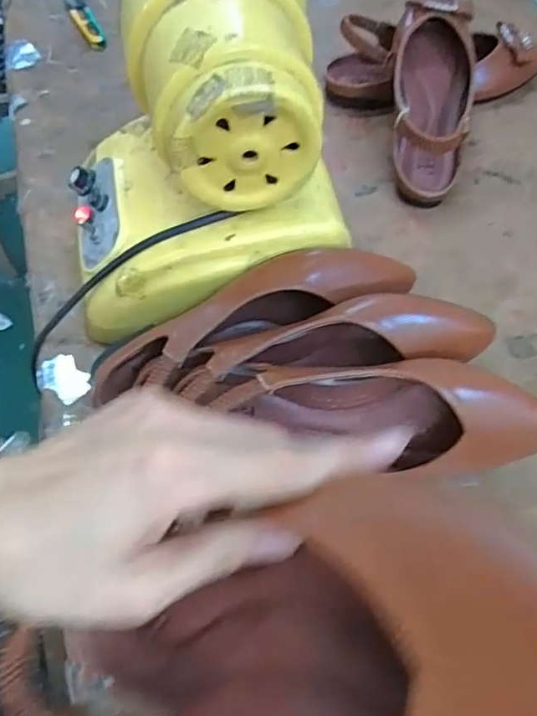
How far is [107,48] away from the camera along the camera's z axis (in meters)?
0.64

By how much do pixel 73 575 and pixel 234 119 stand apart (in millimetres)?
244

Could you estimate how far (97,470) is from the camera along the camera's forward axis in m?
0.19

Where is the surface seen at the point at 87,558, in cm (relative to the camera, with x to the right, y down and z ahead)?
(-5.8, 6.5, 18.5)

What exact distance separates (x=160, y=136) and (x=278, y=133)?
0.07 meters

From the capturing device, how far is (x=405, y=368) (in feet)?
1.12

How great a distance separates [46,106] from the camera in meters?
0.59

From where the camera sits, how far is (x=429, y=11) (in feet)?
1.68

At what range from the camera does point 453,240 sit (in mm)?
478

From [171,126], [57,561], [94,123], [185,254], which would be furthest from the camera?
[94,123]

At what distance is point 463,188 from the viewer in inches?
20.46

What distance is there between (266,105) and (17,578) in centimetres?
24.9

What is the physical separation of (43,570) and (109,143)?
14.58 inches

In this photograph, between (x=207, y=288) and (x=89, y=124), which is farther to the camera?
(x=89, y=124)

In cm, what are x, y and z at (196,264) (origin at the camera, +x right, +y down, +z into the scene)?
(-5.0, -6.5, 38.8)

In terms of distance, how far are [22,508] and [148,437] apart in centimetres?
4.8

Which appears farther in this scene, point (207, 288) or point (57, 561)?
point (207, 288)

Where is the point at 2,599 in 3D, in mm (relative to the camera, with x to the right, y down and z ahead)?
(-88, 80, 192)

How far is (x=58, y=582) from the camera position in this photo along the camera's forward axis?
18.7cm

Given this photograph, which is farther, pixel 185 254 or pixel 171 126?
pixel 185 254

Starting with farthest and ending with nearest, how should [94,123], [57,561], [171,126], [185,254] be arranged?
[94,123]
[185,254]
[171,126]
[57,561]

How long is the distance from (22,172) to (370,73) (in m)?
0.36

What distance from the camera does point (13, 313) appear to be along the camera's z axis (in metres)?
1.36
